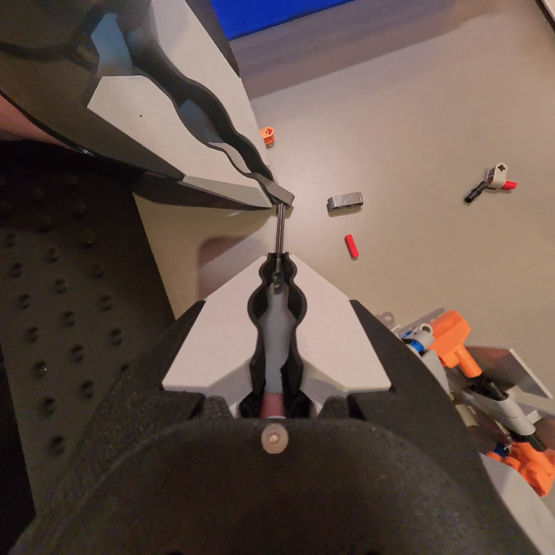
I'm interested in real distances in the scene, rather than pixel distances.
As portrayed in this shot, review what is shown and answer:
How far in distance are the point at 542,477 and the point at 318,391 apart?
12.3 cm

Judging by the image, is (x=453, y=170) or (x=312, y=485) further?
(x=453, y=170)

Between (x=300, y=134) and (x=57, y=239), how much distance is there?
18.2cm

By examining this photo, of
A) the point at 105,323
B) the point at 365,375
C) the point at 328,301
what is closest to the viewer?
the point at 365,375

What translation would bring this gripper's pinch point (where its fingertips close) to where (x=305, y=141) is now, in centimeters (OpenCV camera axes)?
(2.0, -8.8, 2.3)

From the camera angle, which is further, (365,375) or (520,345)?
(520,345)

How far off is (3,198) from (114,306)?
112 mm

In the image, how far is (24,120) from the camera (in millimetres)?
100

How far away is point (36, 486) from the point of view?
0.12 meters

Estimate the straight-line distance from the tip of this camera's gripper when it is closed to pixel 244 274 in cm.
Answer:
4.8

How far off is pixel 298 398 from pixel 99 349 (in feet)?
0.40

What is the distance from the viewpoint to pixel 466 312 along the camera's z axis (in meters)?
0.15

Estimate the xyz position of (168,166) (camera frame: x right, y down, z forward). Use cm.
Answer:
(-5.1, -5.2, 10.9)

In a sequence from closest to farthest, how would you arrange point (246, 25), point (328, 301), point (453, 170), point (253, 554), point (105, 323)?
1. point (253, 554)
2. point (328, 301)
3. point (105, 323)
4. point (453, 170)
5. point (246, 25)

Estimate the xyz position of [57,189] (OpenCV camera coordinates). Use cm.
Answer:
(-14.8, -5.9, 15.6)

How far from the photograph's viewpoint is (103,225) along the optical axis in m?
0.15

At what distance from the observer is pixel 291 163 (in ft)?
0.57

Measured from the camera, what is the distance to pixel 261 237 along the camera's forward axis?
6.50 inches

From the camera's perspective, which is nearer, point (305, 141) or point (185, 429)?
point (185, 429)

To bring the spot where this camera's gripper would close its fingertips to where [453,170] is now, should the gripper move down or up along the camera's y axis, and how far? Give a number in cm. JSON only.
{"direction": "up", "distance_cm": 6.2}

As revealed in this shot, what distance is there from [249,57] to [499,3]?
0.20m

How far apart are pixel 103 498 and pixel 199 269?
0.13 m

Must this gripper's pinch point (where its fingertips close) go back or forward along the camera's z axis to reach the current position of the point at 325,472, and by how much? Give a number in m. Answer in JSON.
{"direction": "back", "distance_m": 0.108}

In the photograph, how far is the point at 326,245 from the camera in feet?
0.53

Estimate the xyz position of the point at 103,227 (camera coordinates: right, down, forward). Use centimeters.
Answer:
(-11.4, -3.3, 15.2)

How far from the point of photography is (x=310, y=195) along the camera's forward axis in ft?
0.55

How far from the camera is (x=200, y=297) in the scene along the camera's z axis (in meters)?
0.16
